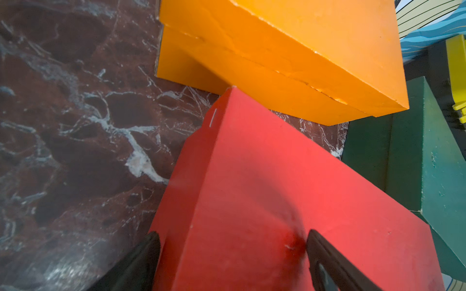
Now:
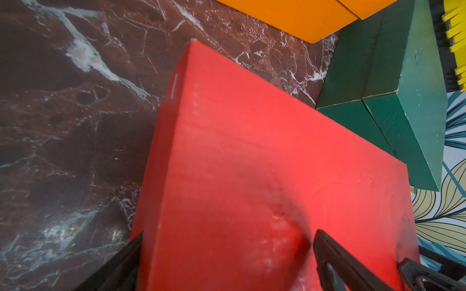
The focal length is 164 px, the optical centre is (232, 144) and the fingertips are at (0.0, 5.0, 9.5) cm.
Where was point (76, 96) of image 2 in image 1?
[126, 199]
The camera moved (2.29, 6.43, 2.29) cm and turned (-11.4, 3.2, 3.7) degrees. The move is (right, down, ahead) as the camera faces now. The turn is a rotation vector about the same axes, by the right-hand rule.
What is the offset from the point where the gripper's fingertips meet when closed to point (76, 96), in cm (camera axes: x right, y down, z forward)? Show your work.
Same point in image 1: (126, 199)
Lens distortion: small, but non-square pixels can throw off triangulation
Depth: about 14.0 cm
Right of the camera: about -13.4 cm
Down from the camera: about -3.9 cm
Offset = (right, down, depth) - fingertips = (-13.4, -3.9, 14.0) - (0.0, 5.0, 9.5) = (-13.4, -8.9, 4.5) cm
Would closing now pinch that exact spot? no
